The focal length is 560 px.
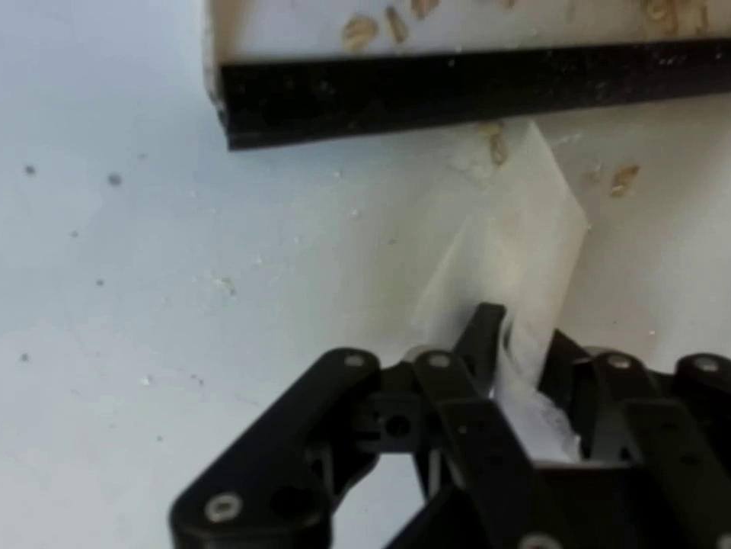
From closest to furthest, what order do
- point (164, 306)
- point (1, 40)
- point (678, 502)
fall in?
point (678, 502), point (1, 40), point (164, 306)

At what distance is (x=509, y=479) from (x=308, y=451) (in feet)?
0.116

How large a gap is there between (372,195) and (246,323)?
0.044 meters

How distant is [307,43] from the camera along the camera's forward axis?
0.387 ft

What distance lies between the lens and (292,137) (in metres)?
0.123

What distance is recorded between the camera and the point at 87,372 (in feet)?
0.412

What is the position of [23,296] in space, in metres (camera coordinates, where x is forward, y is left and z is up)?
(0.116, 0.068, -0.005)

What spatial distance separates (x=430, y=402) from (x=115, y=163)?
0.261 feet

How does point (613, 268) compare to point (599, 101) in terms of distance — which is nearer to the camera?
point (599, 101)

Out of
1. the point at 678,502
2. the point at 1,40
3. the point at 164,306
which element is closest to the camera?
the point at 678,502

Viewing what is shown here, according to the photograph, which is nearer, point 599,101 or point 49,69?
point 49,69

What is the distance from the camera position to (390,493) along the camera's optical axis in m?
0.175

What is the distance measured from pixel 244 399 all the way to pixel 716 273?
185 millimetres

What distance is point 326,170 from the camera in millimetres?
133

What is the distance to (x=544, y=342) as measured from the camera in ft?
0.493

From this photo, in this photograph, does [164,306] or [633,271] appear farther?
[633,271]

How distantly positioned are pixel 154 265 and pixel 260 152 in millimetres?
34

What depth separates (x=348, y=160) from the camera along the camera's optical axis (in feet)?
0.441

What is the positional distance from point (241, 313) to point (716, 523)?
0.102 m

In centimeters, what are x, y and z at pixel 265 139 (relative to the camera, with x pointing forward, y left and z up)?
(12.1, 2.1, 2.9)

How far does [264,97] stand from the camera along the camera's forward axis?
0.377ft

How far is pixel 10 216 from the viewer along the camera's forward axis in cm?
11.1

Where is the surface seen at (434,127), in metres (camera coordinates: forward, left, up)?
(0.141, -0.018, 0.037)
